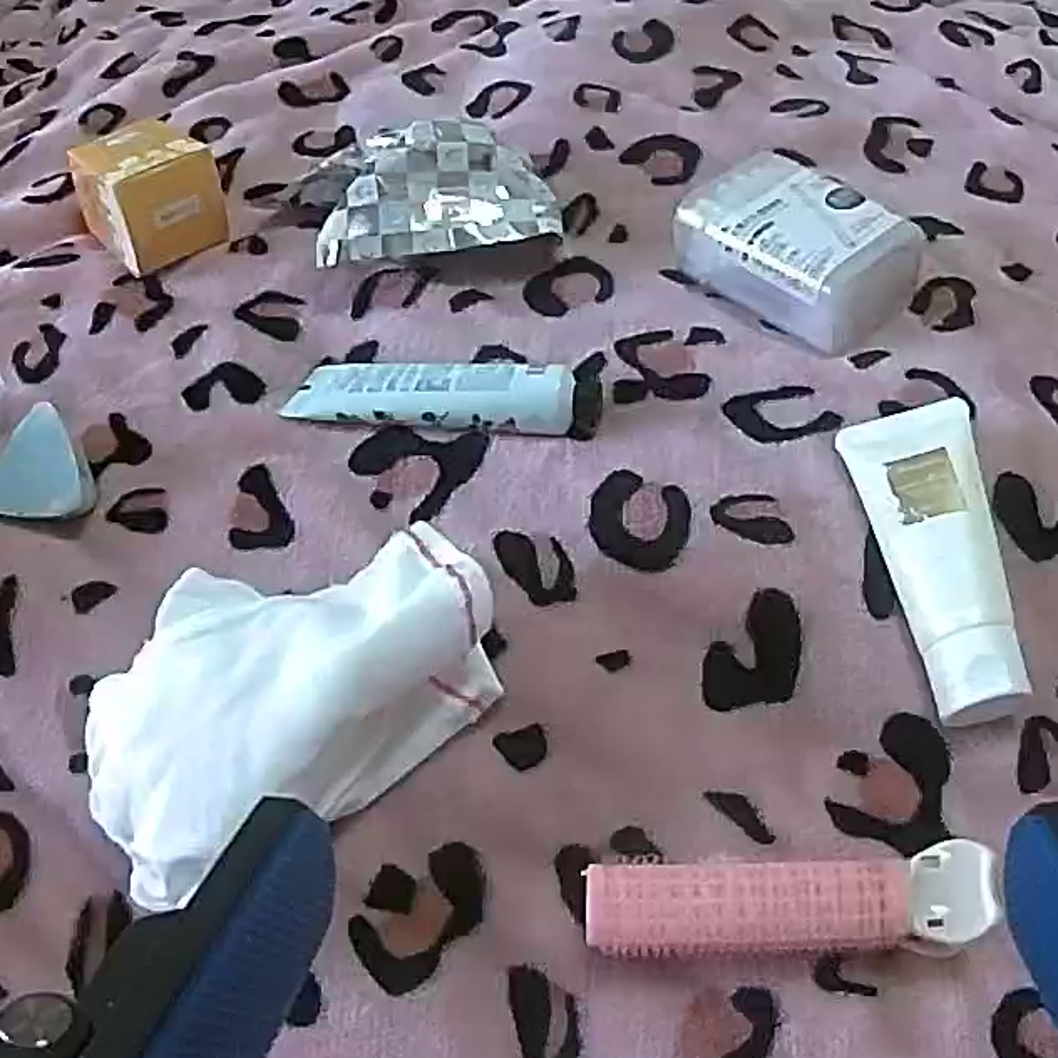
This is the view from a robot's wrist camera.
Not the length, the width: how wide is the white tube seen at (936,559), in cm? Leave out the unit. 3.6
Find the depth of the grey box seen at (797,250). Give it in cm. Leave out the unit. 36.8
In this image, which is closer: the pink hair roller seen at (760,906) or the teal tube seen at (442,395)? pink hair roller
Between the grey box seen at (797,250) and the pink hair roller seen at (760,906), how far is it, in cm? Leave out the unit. 23.3
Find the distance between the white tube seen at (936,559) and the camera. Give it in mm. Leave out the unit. 306
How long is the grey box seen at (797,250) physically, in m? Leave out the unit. 0.094
